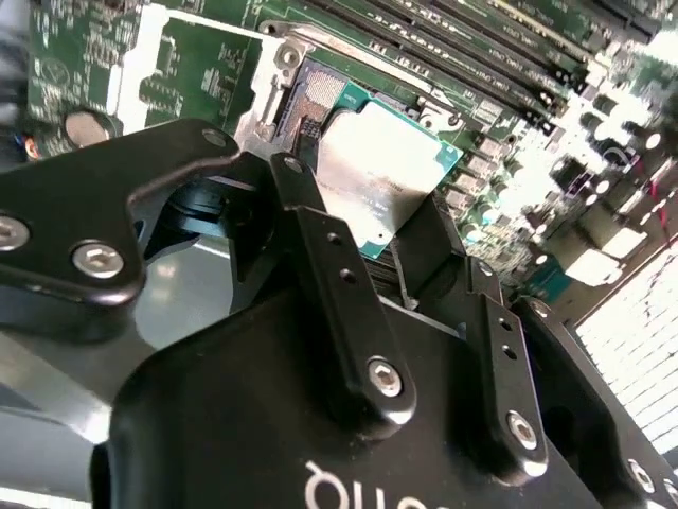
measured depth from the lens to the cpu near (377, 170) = 15.0 centimetres.
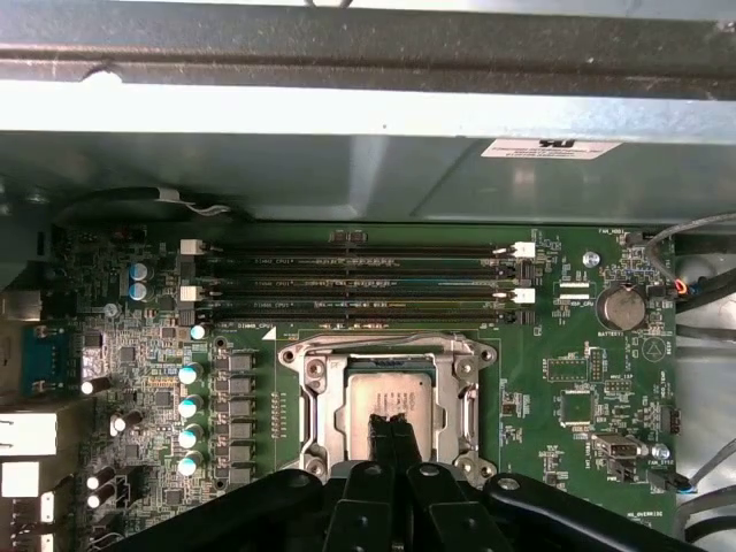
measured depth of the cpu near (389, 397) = 21.1 centimetres.
